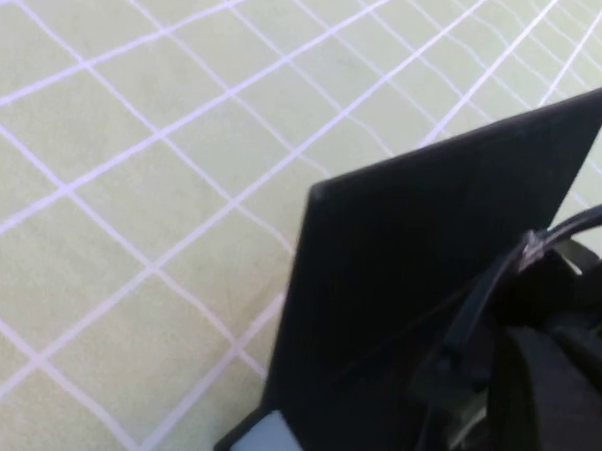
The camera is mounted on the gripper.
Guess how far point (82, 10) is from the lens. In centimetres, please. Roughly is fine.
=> 26 centimetres.
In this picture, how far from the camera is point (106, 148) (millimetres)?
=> 228 millimetres.
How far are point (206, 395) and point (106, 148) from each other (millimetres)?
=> 97 millimetres.
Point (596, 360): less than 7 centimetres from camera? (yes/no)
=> No.
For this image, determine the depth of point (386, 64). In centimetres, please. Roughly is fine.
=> 35 centimetres.
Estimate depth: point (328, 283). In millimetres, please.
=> 155 millimetres.
